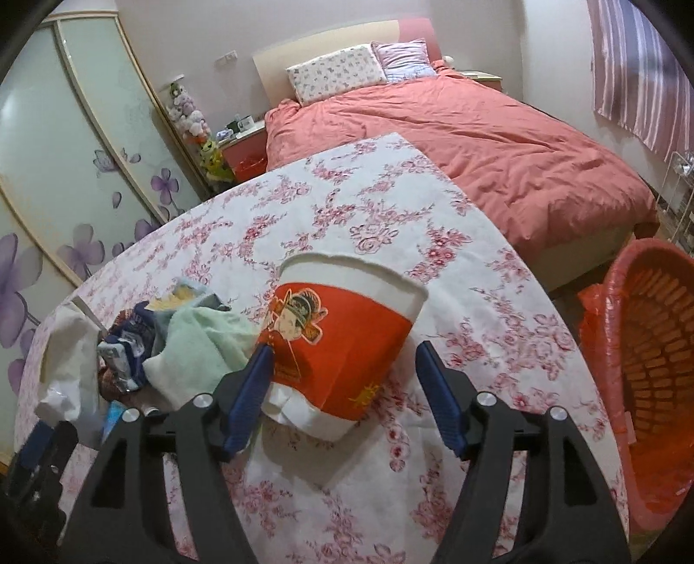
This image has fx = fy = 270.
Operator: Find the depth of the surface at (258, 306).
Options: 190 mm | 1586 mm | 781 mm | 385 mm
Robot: 190 mm
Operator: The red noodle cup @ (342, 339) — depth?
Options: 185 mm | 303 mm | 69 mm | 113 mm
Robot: 113 mm
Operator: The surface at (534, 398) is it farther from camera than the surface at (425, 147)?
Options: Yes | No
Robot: No
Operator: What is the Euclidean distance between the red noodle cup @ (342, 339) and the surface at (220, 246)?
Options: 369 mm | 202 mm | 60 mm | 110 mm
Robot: 202 mm
